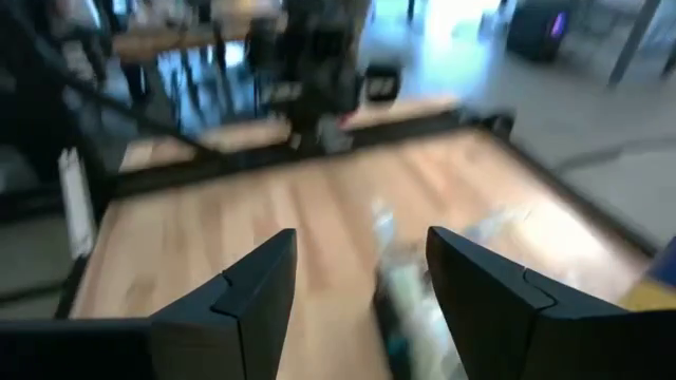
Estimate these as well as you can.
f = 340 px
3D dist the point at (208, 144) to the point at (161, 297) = 0.26 metres
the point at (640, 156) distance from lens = 1.97 metres
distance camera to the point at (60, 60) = 0.45 metres
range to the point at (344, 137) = 0.67 metres
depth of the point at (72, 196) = 0.50 metres
